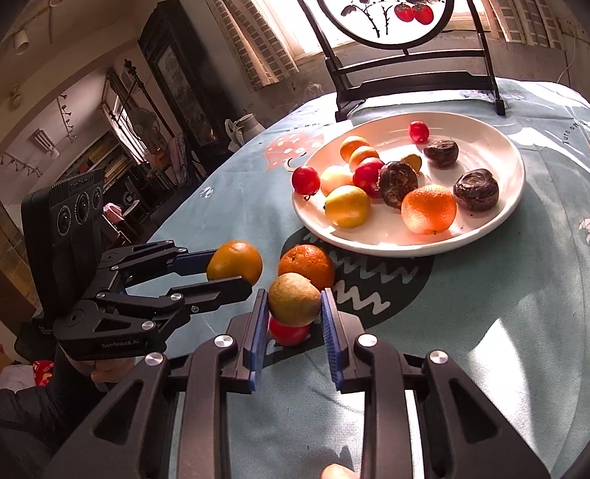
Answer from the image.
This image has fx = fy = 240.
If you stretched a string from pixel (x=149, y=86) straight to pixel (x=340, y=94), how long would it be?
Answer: Around 2061mm.
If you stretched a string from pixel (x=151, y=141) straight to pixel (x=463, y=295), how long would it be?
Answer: Around 2884mm.
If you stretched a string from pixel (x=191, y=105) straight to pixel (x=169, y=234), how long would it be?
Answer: Around 1523mm.
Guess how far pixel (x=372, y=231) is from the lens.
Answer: Around 205mm.
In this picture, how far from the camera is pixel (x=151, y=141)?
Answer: Around 2142mm.
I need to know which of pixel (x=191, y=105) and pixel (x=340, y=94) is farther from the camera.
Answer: Pixel (x=191, y=105).
